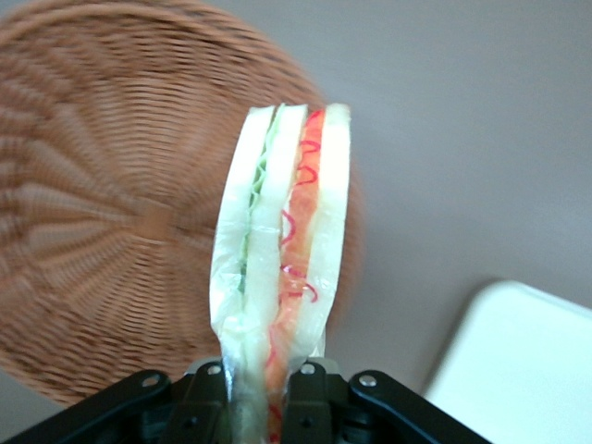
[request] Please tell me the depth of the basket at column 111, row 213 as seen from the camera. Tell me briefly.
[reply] 27.7 cm from the camera.
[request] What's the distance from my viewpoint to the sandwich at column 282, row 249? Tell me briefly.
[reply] 13.0 cm from the camera.
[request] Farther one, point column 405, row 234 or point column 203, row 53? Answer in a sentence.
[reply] That's point column 405, row 234.
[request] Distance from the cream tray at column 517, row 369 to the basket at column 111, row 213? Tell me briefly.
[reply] Roughly 37.0 cm.
